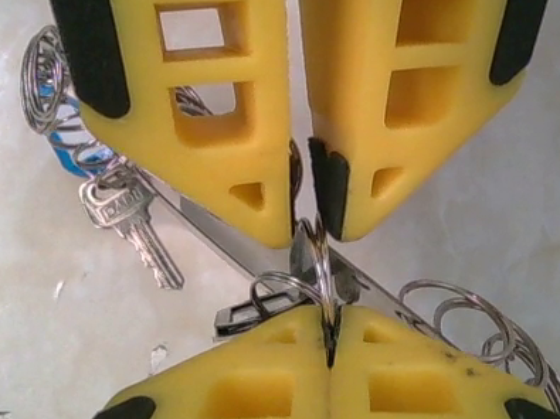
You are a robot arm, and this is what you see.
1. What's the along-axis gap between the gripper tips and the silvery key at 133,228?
Looks like 10.5 cm.
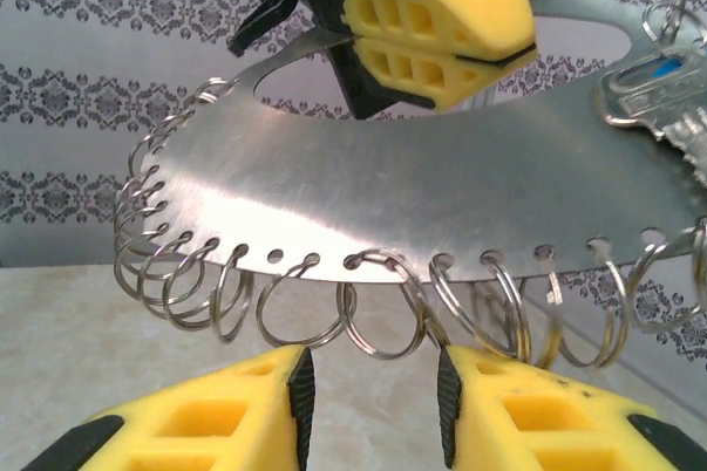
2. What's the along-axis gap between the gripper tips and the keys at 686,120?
Looks like 2.2 cm.
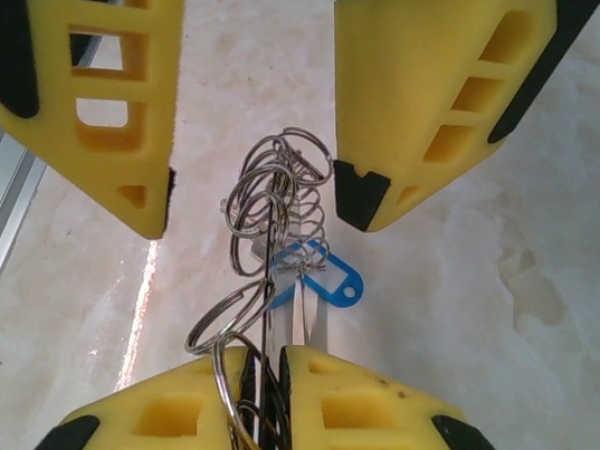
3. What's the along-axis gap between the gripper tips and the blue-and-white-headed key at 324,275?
Looks like 12.0 cm.
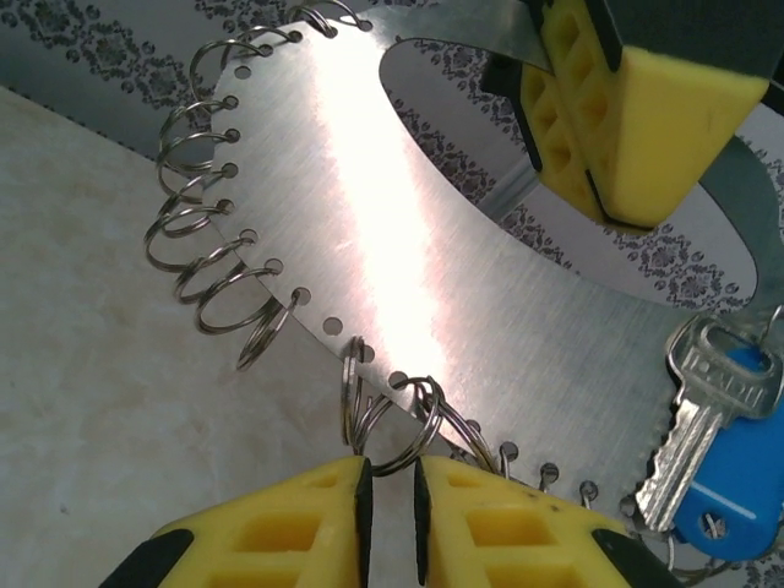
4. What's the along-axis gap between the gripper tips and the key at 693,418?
Looks like 2.5 cm.
